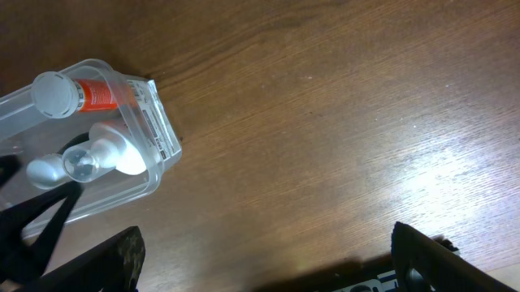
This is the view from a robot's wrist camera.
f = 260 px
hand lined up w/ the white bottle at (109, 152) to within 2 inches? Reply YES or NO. NO
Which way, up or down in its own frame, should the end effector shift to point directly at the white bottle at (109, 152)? Move down.
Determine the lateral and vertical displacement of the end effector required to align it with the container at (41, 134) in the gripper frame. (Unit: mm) You'd move 299 millimeters to the left and 64 millimeters down.
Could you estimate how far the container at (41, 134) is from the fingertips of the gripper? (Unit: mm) roughly 400 millimeters
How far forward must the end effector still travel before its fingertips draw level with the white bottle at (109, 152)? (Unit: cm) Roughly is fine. The white bottle at (109, 152) is 12 centimeters ahead.
